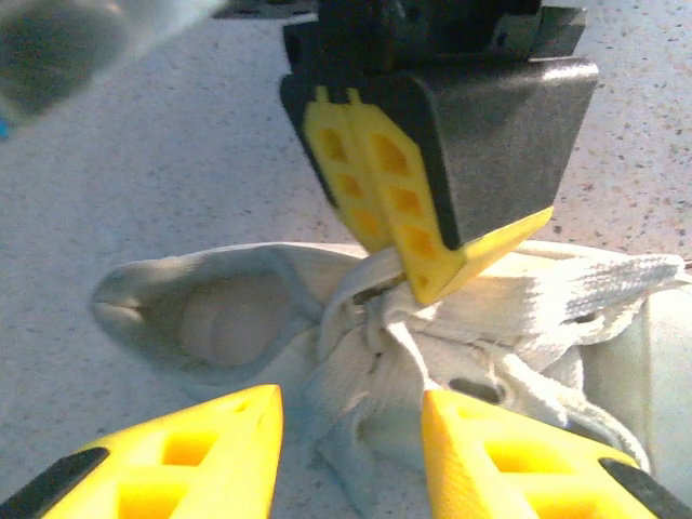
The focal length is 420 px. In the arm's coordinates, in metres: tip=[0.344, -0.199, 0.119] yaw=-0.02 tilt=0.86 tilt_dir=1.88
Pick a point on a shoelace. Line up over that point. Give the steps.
Shoelace: pixel (522, 321)
Where the gripper would land: (394, 411)
Offset right in the picture ≈ 0.039 m
Offset up in the picture ≈ 0.025 m
Picture right, in the arm's axes = (cos(yaw), sin(yaw)) = (cos(-0.02), sin(-0.02)) = (1.000, -0.020)
Picture up, in the arm's axes = (-sin(yaw), cos(yaw)) = (0.020, 1.000)
Move = offset right × picture right + offset up × picture up = 0.039 × (1.000, -0.020) + 0.025 × (0.020, 1.000) = (0.040, 0.024) m
New position = tip + move = (0.344, -0.199) + (0.040, 0.024) = (0.384, -0.175) m
Distance to move = √(0.040² + 0.024²) = 0.047 m
Already lined up (within 0.02 m)? 0.047 ≥ 0.02, so no
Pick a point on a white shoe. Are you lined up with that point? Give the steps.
White shoe: pixel (560, 323)
Where the gripper would land: (394, 411)
Offset right in the picture ≈ 0.050 m
Offset up in the picture ≈ 0.025 m
Picture right, in the arm's axes = (cos(yaw), sin(yaw)) = (cos(-0.02), sin(-0.02)) = (1.000, -0.020)
Picture up, in the arm's axes = (-sin(yaw), cos(yaw)) = (0.020, 1.000)
Move = offset right × picture right + offset up × picture up = 0.050 × (1.000, -0.020) + 0.025 × (0.020, 1.000) = (0.051, 0.024) m
New position = tip + move = (0.344, -0.199) + (0.051, 0.024) = (0.395, -0.175) m
Distance to move = √(0.051² + 0.024²) = 0.056 m
Lined up (within 0.02 m)? 0.056 ≥ 0.02, so no
